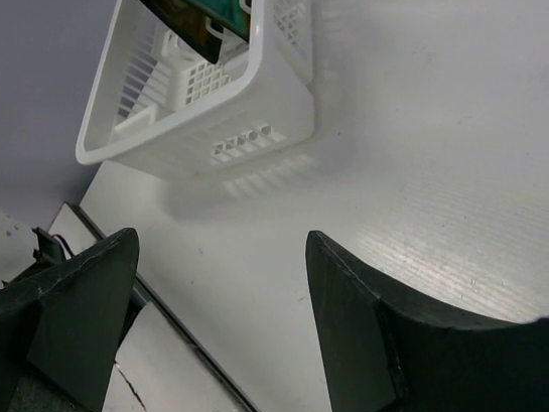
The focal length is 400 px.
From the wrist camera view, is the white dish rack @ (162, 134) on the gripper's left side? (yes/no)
Yes

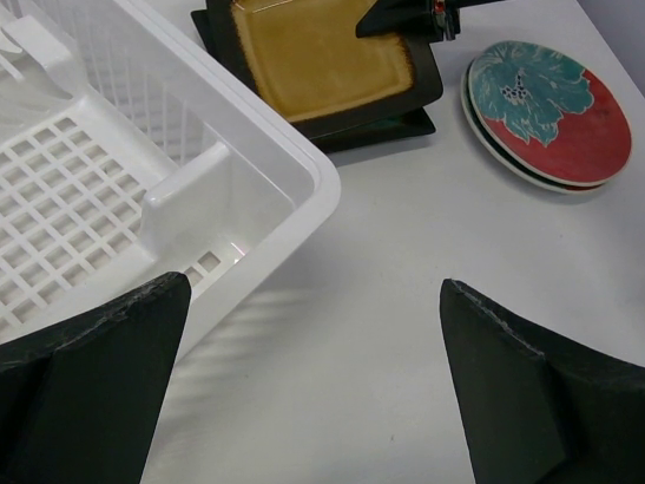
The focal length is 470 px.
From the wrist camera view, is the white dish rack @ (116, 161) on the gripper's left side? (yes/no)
Yes

